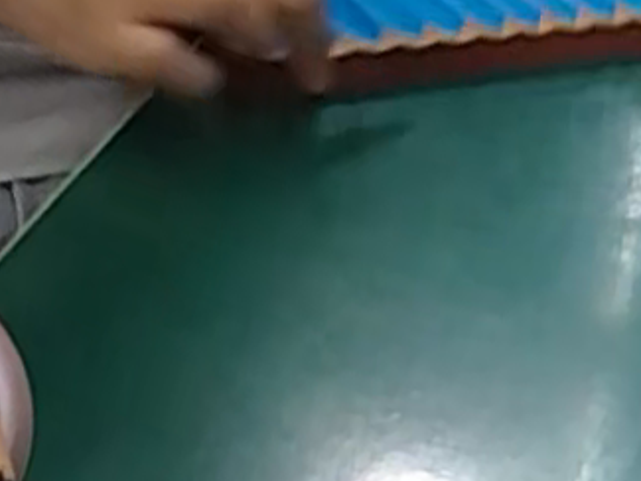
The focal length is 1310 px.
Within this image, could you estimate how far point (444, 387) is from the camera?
0.310 meters

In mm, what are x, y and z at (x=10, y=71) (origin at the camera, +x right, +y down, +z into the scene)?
(-134, -73, 575)

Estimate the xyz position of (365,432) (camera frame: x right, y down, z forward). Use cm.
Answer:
(1.0, 4.3, 29.2)

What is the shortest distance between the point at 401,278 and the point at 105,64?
0.371 feet

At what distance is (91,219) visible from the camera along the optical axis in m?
0.421

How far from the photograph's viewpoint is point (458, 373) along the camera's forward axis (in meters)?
0.313

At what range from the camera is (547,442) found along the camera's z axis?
290 mm

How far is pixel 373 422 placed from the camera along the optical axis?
0.975ft

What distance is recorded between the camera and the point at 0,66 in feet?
1.886

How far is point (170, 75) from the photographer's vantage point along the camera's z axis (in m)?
0.376

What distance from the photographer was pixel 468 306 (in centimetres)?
33.9

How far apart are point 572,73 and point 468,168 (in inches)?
3.02

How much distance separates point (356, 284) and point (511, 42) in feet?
0.438

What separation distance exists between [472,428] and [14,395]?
0.111 meters

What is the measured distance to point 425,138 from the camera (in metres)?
0.402

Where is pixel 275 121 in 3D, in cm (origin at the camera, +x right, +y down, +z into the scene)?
(-1.4, -3.8, 41.7)

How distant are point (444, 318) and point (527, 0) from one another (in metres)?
0.164
